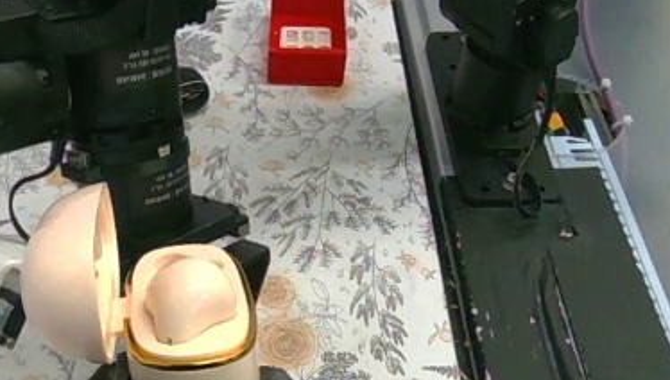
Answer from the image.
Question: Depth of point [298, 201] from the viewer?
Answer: about 580 millimeters

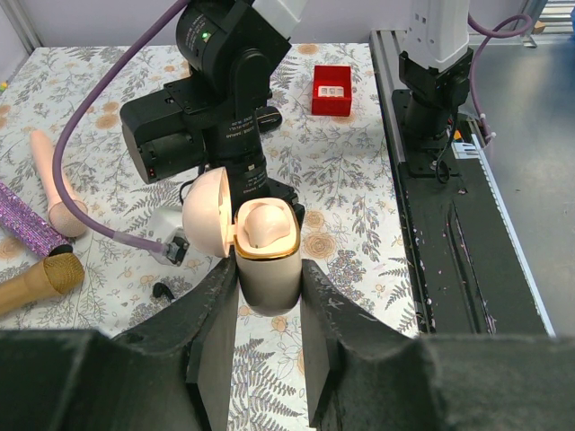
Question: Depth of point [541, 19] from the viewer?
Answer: about 809 millimeters

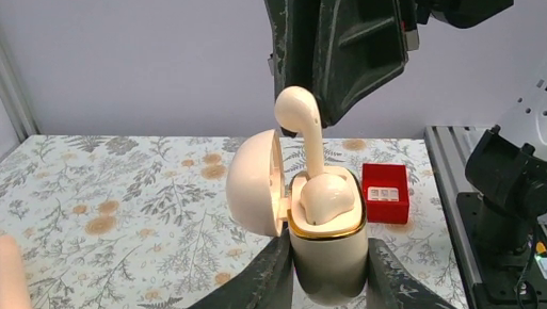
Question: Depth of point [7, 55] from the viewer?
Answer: about 847 millimeters

